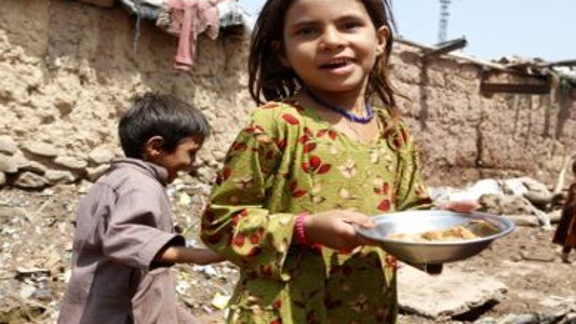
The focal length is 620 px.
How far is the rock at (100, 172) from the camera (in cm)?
574.2
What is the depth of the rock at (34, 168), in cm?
538.3
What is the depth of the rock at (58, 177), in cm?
552.5
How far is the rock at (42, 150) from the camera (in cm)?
540.6
